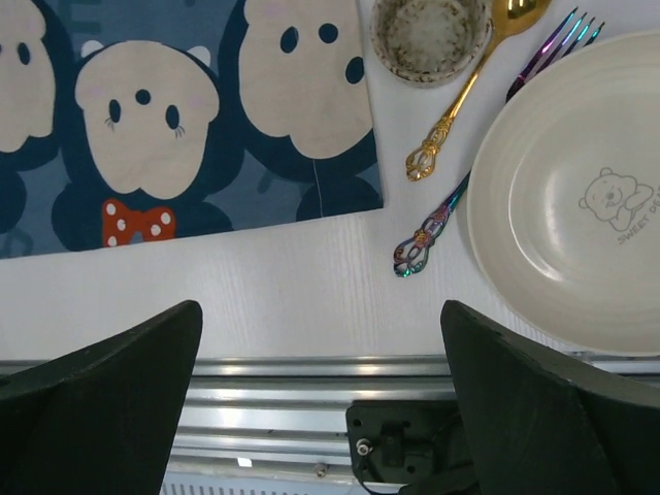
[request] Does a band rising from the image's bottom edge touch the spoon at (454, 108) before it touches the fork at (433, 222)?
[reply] no
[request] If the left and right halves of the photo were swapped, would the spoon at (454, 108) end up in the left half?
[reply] yes
